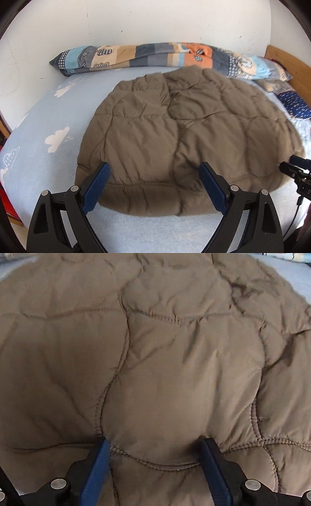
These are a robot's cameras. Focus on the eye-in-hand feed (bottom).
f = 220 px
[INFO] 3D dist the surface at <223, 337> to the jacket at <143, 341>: 2 inches
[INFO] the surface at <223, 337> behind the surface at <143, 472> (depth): 1 inch
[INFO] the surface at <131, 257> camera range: 8 inches
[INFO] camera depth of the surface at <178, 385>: 5 inches
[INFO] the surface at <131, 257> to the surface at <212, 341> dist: 6 inches
